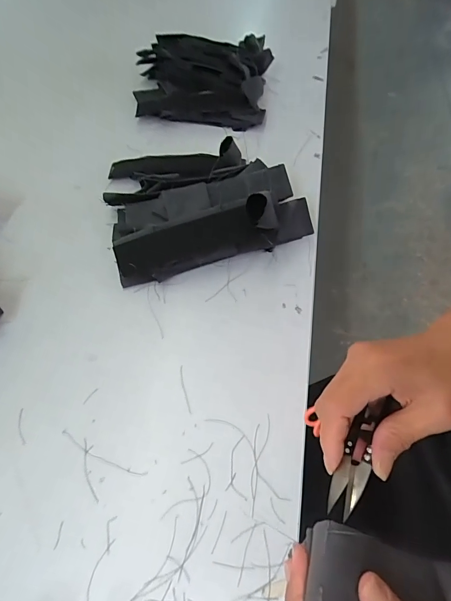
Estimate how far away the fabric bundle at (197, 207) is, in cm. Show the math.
Edges: (112, 242), (305, 199)
Real span ≈ 25.8 cm
Span in the image = sqrt((305 - 112)^2 + (242 - 199)^2) = 198 px
Focal length ≈ 360 px
Depth = focal length * real span / span in the image = 360 * 25.8 / 198 = 46.9 cm
